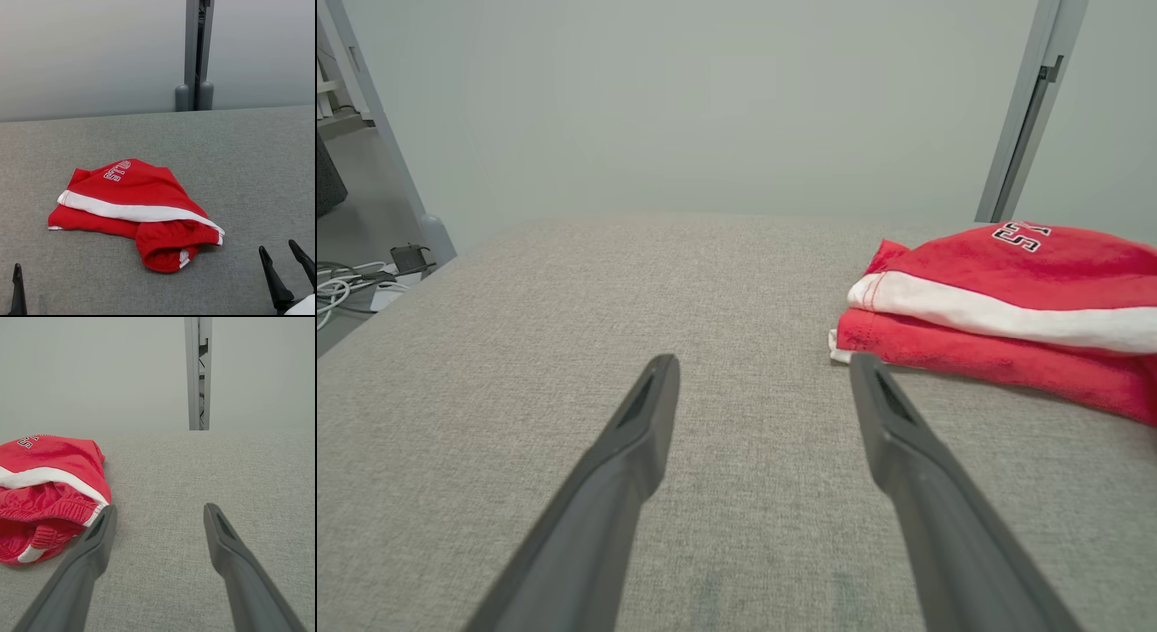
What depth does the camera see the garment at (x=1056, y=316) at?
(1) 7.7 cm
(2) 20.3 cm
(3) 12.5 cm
2
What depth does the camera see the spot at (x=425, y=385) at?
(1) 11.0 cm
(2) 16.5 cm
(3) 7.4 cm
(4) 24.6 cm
4
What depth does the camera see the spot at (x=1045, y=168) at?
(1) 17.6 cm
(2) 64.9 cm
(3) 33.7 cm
2
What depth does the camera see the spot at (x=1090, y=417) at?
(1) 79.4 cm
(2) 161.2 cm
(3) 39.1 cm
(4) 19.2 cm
4
